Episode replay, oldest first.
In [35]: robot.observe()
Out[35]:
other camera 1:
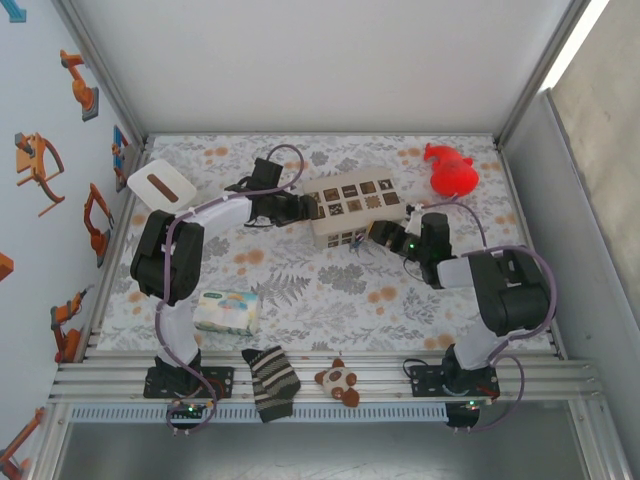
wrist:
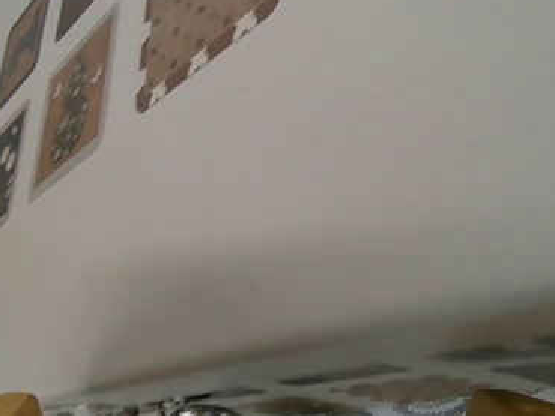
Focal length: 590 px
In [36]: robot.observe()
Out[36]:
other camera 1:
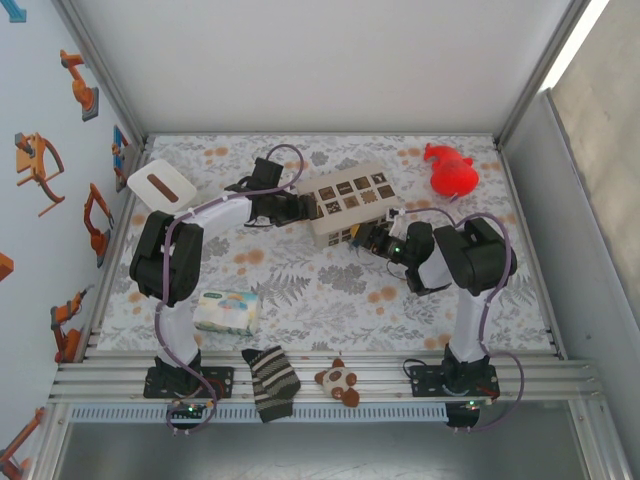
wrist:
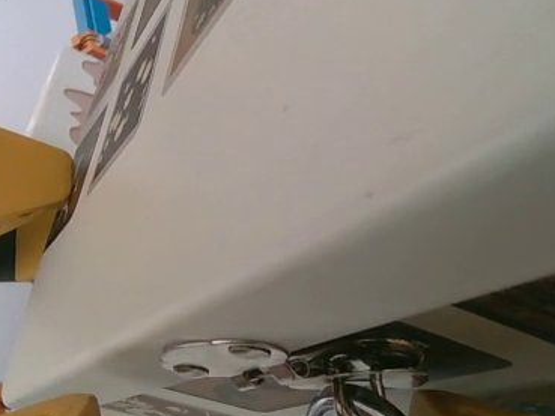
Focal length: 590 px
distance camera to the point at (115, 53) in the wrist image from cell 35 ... 124 mm.
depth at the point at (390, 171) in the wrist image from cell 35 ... 62 mm.
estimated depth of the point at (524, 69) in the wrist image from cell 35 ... 54 mm.
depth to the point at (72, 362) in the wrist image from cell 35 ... 100 mm.
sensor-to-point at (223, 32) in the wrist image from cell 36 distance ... 88 mm.
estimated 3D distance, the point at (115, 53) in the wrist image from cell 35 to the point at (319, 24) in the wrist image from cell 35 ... 63 mm.
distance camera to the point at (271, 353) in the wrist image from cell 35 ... 68 mm.
